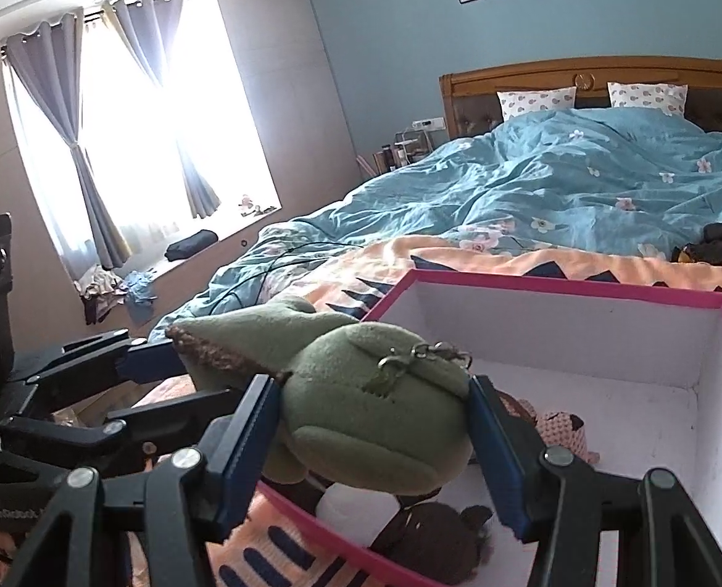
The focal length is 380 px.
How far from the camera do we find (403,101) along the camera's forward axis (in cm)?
237.3

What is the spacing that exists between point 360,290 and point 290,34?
8.493 ft

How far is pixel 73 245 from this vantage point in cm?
182.4

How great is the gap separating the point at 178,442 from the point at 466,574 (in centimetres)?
19.0

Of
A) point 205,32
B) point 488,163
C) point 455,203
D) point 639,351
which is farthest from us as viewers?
point 205,32

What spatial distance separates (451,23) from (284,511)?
8.070ft

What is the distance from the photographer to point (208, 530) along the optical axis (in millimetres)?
61

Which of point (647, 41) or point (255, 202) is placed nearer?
point (647, 41)

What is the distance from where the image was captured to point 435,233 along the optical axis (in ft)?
3.289

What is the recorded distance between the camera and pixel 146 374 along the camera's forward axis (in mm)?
158

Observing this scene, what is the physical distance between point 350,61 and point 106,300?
2.301 meters

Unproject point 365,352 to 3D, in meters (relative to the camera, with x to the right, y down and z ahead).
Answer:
(0.001, 0.017, 0.108)

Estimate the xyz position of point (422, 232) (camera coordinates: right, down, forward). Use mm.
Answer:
(165, -165, 1009)

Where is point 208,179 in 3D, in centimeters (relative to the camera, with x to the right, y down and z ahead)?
(-103.0, -76.6, 234.1)

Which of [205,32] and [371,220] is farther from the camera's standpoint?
[205,32]

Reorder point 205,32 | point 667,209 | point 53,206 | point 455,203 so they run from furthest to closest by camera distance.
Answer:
point 205,32 > point 53,206 > point 455,203 > point 667,209

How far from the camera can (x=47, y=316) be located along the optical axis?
4.900 ft

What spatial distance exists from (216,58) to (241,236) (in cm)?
126.1

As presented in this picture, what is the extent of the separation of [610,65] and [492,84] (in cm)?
70.6

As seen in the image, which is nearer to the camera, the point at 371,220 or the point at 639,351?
the point at 639,351

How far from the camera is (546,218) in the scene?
803 millimetres

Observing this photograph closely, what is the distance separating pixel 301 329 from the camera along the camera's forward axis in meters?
0.132

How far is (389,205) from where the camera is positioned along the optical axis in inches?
51.98
